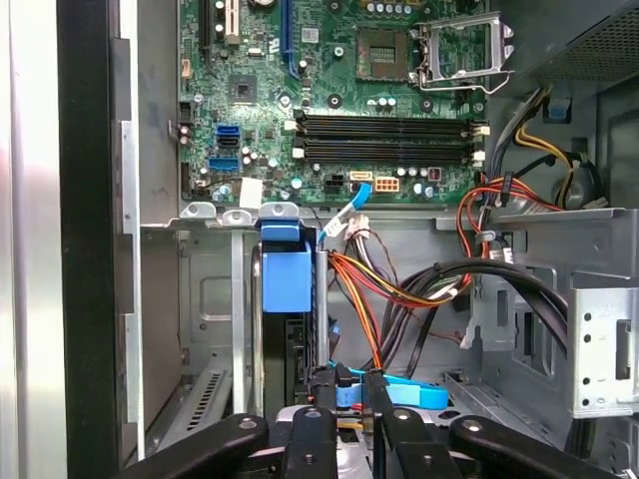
sensor-to-disk at pixel 413,394 distance (cm)	16.8
the spot at 473,42 distance from lens (cm)	32.5
the spot at 548,301 to the spot at 224,372 straight line (cm)	23.4
the spot at 238,47 depth (from camera) (cm)	30.8
the spot at 548,301 camera range (cm)	23.1
camera range to the spot at 224,372 (cm)	31.0
distance the disk at pixel 413,394 to the spot at 213,26 (cm)	29.6
the spot at 588,285 camera distance (cm)	21.6
